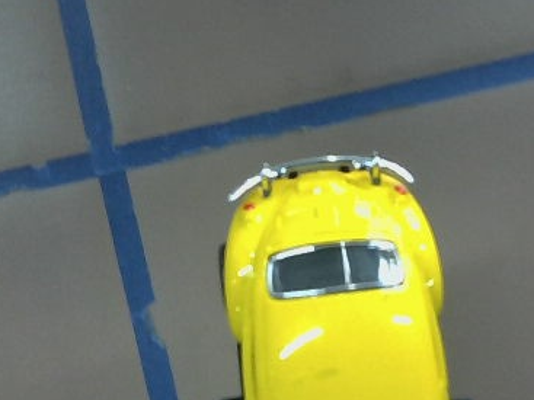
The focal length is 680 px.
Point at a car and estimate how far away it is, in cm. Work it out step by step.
Pixel: (331, 253)
Edges: (240, 356), (442, 345)
Span in pixels = √((442 − 240)² + (356 − 345)²) = 202 px
True span ≈ 4.1 cm
Depth = focal length × true span / span in pixels = 680 × 4.1 / 202 = 13.8 cm
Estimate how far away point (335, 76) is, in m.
0.248
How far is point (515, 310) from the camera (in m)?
0.246
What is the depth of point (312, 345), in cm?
13.1
